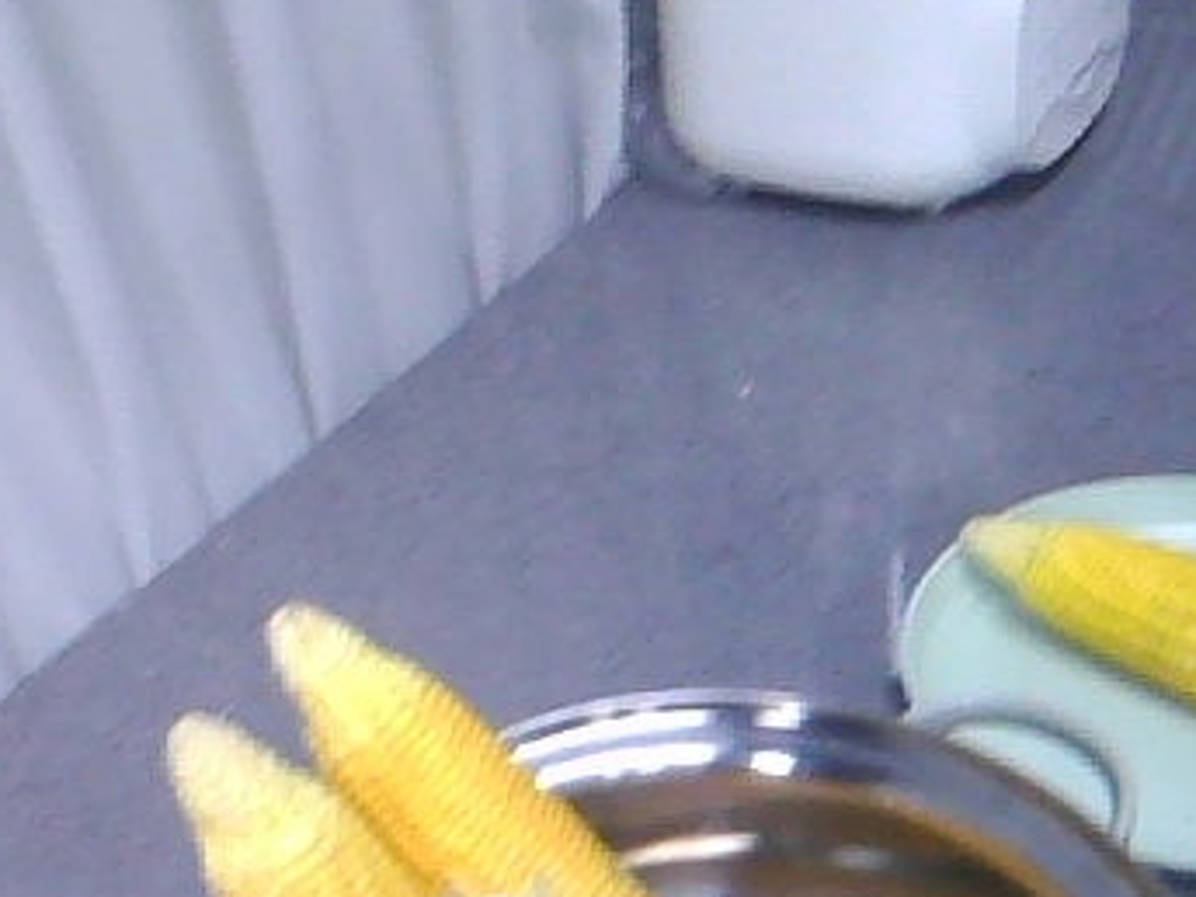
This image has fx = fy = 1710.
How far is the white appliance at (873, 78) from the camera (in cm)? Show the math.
Physical size ≈ 22.8 cm
Endpoints: (662, 78), (1114, 78)
Apparent size = 1114 − 662 = 452 px
Depth = focal length × physical size ÷ apparent size = 1710 × 22.8 ÷ 452 = 86.3 cm
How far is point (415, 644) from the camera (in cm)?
71.4
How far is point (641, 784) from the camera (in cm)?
48.2
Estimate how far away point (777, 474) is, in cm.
75.2
